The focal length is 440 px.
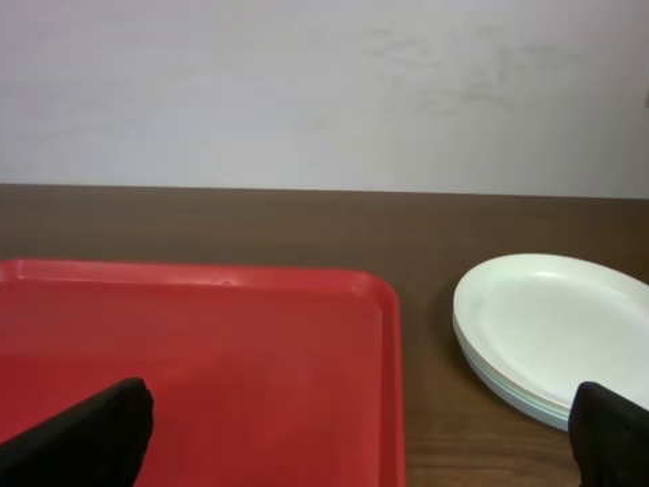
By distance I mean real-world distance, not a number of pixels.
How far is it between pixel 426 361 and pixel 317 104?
1.229 ft

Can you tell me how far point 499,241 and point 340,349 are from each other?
25.1 cm

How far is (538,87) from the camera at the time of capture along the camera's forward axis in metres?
0.529

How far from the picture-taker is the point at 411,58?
1.747ft

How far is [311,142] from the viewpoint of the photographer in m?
0.600

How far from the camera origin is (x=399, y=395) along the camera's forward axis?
0.922 ft

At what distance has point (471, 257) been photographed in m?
0.457

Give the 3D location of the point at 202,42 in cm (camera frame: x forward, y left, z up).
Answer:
(55.4, 15.1, 24.9)

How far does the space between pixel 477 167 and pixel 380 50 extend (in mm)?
202

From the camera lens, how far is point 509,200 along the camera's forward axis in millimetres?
583

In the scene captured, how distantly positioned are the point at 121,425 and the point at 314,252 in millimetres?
395

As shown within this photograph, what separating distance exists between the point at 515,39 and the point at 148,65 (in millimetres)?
460

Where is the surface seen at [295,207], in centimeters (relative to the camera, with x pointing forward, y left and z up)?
(58.0, 3.6, 4.7)

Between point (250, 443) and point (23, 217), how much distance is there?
18.72 inches

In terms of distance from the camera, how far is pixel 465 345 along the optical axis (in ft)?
1.014

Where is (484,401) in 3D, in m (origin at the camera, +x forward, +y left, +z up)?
(0.296, -0.111, -0.109)

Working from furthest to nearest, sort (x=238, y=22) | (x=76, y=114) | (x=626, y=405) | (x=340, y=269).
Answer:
1. (x=76, y=114)
2. (x=238, y=22)
3. (x=340, y=269)
4. (x=626, y=405)

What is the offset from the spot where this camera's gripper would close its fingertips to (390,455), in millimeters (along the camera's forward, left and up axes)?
(156, -31, -88)

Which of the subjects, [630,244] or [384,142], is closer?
[630,244]

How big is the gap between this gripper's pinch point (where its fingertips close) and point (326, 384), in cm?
22.9

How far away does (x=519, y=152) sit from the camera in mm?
571

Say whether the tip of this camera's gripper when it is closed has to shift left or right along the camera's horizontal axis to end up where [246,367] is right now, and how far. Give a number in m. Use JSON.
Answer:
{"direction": "left", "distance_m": 0.064}

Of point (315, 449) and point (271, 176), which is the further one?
point (271, 176)

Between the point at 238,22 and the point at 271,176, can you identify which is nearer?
the point at 238,22

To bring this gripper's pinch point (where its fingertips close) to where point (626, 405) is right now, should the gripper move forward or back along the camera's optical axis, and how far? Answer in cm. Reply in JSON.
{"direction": "back", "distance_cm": 2.1}

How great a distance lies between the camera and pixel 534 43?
506 mm

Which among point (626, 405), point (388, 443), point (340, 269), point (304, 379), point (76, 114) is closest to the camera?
point (626, 405)
